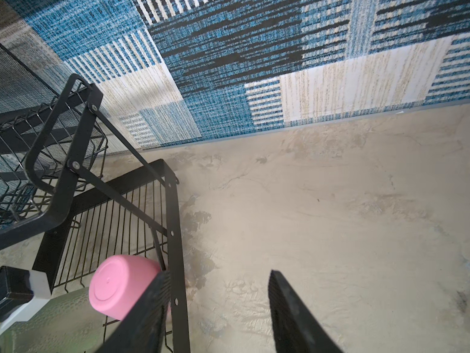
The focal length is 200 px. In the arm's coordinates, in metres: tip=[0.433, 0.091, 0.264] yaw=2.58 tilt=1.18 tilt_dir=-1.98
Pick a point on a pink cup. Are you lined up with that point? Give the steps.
Pink cup: pixel (124, 275)
Where the gripper would land, going straight down: (277, 325)
Gap right in the picture ≈ -0.161 m
Gap up in the picture ≈ 0.043 m
Picture right, in the arm's axes = (cos(yaw), sin(yaw)) = (cos(2.58), sin(2.58)) = (-0.846, 0.533)
Picture up, in the arm's axes = (-sin(yaw), cos(yaw)) = (-0.533, -0.846)
Move = gap right × picture right + gap up × picture up = -0.161 × (-0.846, 0.533) + 0.043 × (-0.533, -0.846) = (0.113, -0.122) m
Goal = tip + move = (0.433, 0.091) + (0.113, -0.122) = (0.546, -0.031) m
Distance to move = √(0.113² + (-0.122)²) = 0.166 m
Lined up (within 0.02 m)? 0.166 ≥ 0.02, so no
